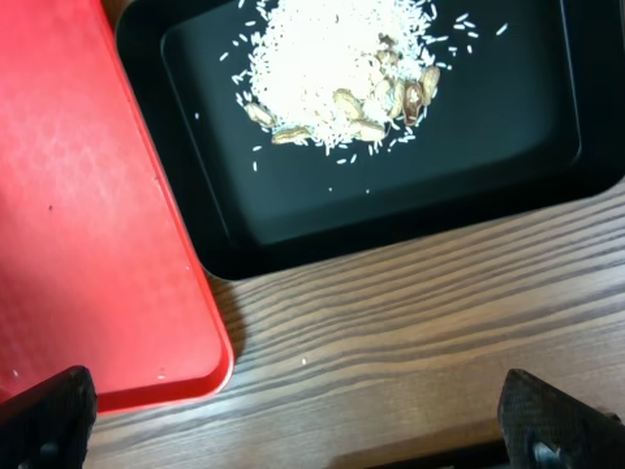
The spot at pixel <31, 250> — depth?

Roughly 35.2 centimeters.

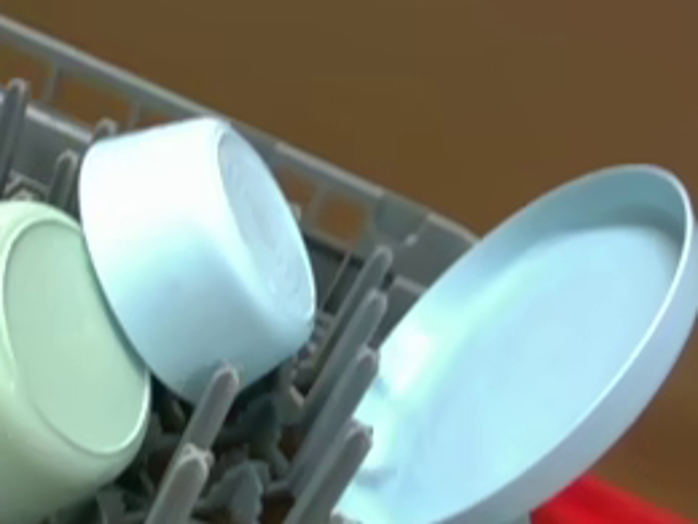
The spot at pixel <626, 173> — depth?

Roughly 36.8 centimeters.

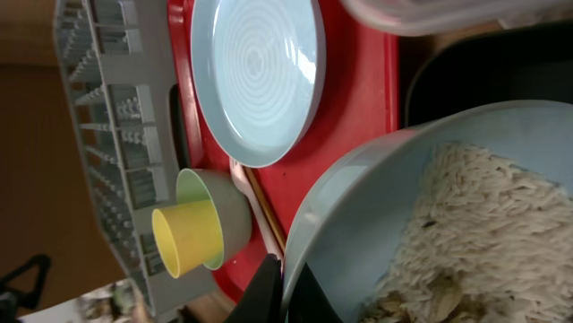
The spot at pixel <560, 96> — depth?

Roughly 11.5 centimeters.

